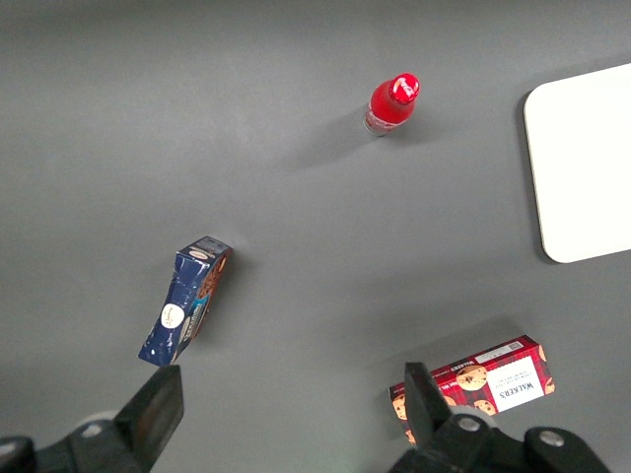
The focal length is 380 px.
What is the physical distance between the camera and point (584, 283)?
1.876 feet

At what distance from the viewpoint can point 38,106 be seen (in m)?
0.529

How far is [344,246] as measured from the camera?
1.832 feet

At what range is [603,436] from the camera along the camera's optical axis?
23.88 inches

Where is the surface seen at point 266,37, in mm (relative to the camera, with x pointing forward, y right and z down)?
(520, -70, -279)

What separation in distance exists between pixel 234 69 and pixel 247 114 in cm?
6.3

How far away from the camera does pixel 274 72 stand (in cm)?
52.6

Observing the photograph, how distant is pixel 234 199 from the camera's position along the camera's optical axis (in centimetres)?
54.7

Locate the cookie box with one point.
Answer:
(184, 313)

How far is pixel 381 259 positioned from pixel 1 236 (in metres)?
0.548

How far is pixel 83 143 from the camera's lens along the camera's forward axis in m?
0.534

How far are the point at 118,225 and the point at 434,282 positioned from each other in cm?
46.8

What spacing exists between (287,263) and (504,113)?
1.224 feet

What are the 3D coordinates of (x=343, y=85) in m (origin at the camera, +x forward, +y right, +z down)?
(0.528, 0.035, -0.217)

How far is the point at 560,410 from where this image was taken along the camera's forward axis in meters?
0.600
